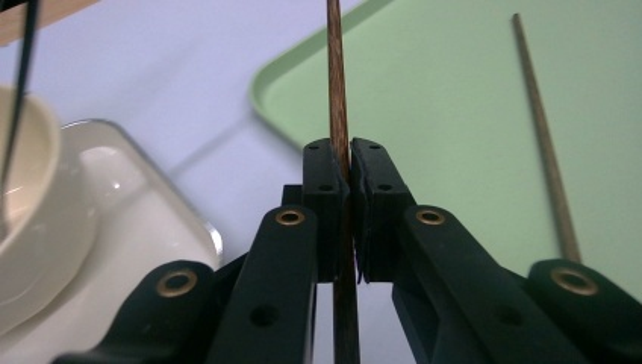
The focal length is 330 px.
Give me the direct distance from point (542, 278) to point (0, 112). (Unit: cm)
22.2
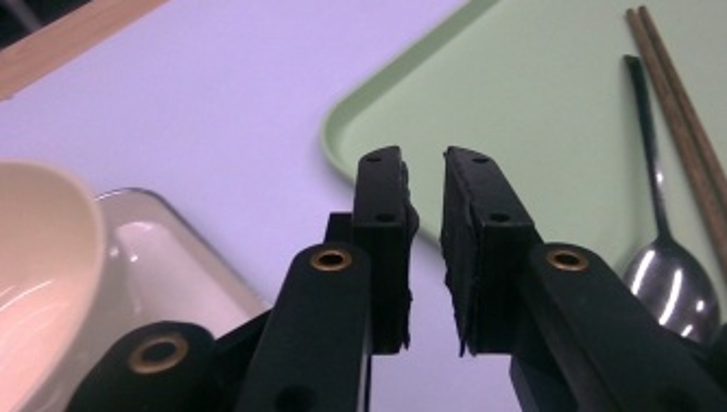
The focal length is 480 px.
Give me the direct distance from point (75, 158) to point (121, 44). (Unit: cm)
10.7
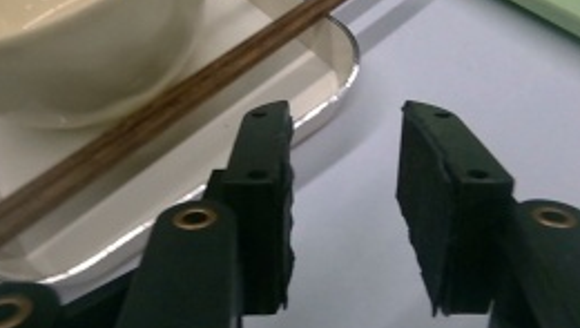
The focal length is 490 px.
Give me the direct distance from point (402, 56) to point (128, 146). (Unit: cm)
11.5
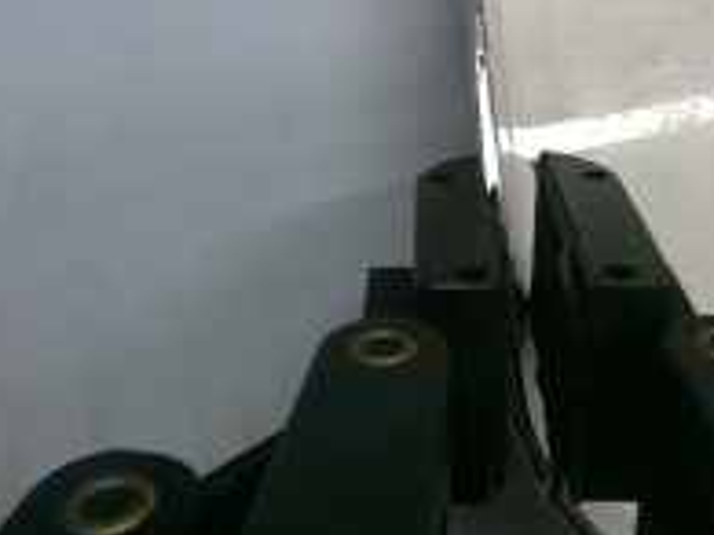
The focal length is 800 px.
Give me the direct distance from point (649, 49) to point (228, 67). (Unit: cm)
6.6
